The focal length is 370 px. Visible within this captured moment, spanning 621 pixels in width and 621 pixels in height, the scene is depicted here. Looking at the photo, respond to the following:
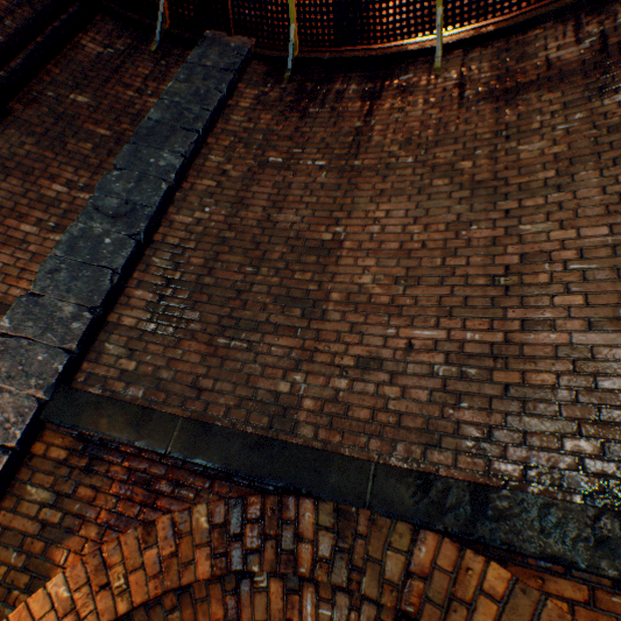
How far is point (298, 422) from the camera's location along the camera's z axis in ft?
8.61

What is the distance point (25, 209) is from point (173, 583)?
11.8 ft

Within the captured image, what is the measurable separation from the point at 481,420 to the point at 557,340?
2.24 feet

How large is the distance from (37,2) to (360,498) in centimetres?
680

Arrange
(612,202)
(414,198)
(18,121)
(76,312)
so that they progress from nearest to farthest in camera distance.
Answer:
(612,202)
(76,312)
(414,198)
(18,121)

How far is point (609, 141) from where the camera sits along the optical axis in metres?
2.90

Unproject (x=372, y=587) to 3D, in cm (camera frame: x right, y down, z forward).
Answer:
(32, 143, 194)

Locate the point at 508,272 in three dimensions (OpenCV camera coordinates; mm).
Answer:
(1424, -278, 2710)

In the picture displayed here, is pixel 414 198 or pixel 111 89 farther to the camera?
pixel 111 89

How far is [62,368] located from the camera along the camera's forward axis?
2.82m

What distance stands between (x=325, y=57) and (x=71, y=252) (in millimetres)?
3953

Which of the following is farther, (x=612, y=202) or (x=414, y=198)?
(x=414, y=198)

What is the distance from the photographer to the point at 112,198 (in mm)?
3603

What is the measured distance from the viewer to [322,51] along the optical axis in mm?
4882

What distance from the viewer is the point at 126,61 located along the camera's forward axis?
4.78 m

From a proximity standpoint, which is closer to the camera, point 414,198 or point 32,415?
point 32,415

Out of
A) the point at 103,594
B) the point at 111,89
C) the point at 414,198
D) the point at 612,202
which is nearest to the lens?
the point at 103,594

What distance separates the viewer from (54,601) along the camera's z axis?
7.15ft

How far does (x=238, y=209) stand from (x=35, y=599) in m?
3.30

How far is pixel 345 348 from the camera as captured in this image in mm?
2820

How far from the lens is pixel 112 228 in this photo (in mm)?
3439

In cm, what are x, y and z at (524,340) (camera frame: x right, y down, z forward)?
(137, 19, 241)

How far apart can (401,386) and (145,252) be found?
267 cm
